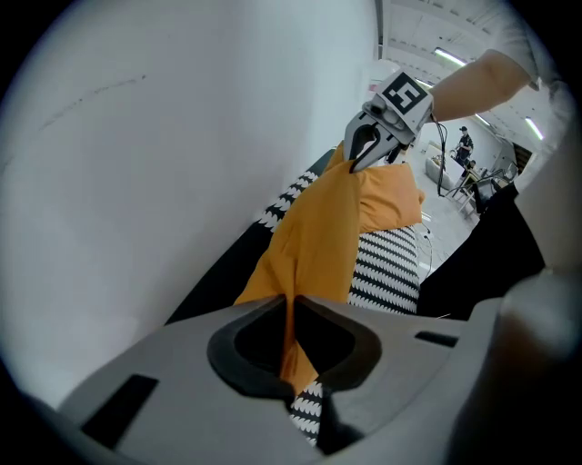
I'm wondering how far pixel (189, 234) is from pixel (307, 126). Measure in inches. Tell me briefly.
About 17.9 in, straight-line.
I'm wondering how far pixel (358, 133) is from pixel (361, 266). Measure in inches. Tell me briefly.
About 20.0 in, straight-line.
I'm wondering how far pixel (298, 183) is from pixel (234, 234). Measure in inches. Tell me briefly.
About 10.9 in, straight-line.
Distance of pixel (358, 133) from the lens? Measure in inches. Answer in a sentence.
It's about 8.7 in away.
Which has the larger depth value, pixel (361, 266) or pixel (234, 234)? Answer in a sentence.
Pixel (361, 266) is farther.
